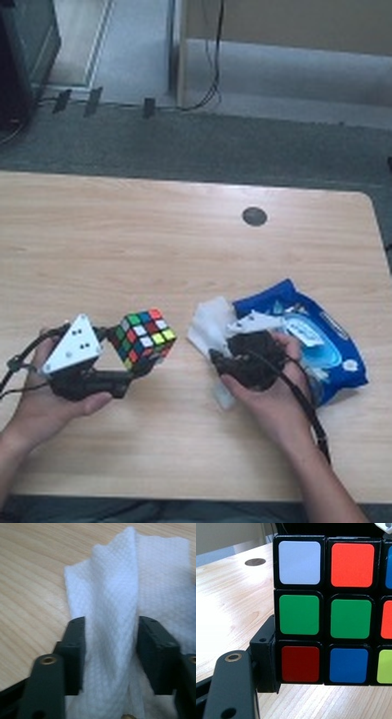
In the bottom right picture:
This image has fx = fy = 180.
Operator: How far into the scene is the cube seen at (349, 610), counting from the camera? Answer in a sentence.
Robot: The distance from the camera to the cube seen at (349, 610) is 7.1 centimetres.
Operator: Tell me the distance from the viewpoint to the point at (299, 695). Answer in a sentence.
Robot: The z-distance from the camera to the point at (299, 695) is 17.2 centimetres.
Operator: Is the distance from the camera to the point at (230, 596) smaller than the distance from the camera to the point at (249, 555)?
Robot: yes
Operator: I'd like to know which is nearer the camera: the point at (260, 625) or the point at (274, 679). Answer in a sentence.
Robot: The point at (260, 625) and the point at (274, 679) differ in depth, and the closer of them is the point at (274, 679).
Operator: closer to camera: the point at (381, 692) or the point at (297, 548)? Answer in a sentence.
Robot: Between the point at (297, 548) and the point at (381, 692), the nearer to the camera turns out to be the point at (297, 548).
